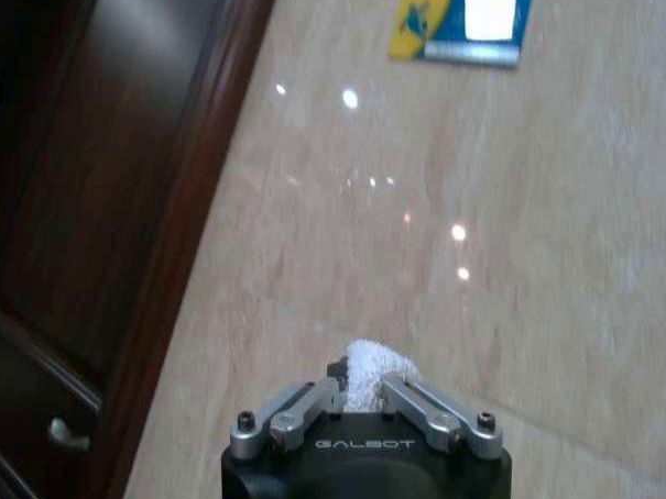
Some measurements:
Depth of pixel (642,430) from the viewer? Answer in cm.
23.0
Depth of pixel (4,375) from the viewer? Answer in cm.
63.6
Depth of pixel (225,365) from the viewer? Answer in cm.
36.7
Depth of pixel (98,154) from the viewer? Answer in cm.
66.6
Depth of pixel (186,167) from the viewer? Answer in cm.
42.6
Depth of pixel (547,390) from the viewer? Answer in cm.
25.4
